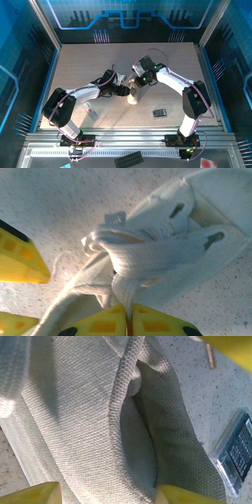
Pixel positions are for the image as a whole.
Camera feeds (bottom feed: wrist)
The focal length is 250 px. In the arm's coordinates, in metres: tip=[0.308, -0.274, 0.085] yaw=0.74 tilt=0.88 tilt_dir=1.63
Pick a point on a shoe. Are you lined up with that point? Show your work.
Shoe: at (85, 418)
Spot straight below the gripper: (94, 494)
Offset right in the picture ≈ -0.009 m
Offset up in the picture ≈ 0.029 m
Picture right, in the arm's axes = (cos(yaw), sin(yaw)) = (cos(0.74), sin(0.74)) = (0.738, 0.674)
Picture up, in the arm's axes = (-sin(yaw), cos(yaw)) = (-0.674, 0.738)
Move = offset right × picture right + offset up × picture up = -0.009 × (0.738, 0.674) + 0.029 × (-0.674, 0.738) = (-0.026, 0.015) m
Target = tip + move = (0.308, -0.274) + (-0.026, 0.015) = (0.282, -0.259) m
Length of the move = √((-0.026)² + 0.015²) = 0.030 m
Lined up (within 0.02 m)? 0.030 ≥ 0.02, so no
